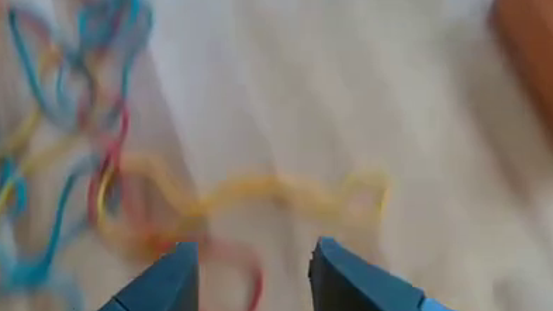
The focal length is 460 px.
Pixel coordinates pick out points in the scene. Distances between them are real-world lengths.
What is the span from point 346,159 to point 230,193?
7.0 cm

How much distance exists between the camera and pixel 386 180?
259 millimetres

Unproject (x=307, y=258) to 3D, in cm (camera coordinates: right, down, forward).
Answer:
(1.5, 5.1, 22.8)

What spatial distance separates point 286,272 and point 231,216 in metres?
0.038

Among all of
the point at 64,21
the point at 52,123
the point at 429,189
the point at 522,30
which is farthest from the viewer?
the point at 522,30

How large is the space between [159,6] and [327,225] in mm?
152

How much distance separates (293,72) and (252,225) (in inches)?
3.70

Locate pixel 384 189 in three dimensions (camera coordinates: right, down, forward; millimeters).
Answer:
(58, 19, 257)

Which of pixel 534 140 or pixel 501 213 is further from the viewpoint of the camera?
pixel 534 140

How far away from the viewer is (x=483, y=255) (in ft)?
0.859

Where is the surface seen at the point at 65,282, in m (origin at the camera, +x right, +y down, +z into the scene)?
(-0.093, 0.056, 0.187)

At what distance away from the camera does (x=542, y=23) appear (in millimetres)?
294

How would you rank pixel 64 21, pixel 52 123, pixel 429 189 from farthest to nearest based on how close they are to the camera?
pixel 429 189
pixel 64 21
pixel 52 123

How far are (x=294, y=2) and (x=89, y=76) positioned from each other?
0.132m

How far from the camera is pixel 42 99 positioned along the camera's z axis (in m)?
0.212

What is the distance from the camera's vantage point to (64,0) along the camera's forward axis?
0.236 m

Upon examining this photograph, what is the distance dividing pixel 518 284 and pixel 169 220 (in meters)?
0.193

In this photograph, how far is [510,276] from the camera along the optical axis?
10.33 inches

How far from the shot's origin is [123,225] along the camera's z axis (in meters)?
0.204

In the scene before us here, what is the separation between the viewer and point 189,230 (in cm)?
21.3

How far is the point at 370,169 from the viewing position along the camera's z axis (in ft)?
0.848

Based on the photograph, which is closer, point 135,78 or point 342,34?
point 135,78

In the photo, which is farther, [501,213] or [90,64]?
[501,213]
